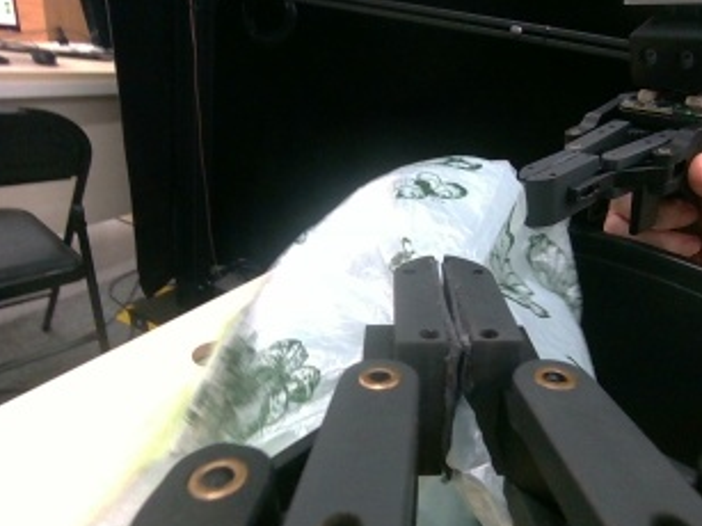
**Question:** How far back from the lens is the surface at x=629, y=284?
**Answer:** ~26.2 cm.

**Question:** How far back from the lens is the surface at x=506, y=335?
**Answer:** ~8.6 cm.

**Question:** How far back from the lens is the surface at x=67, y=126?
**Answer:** ~101.6 cm.

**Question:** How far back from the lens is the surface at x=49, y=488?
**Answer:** ~39.3 cm.

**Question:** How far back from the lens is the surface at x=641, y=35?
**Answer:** ~24.9 cm.

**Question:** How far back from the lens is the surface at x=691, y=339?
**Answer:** ~24.5 cm.

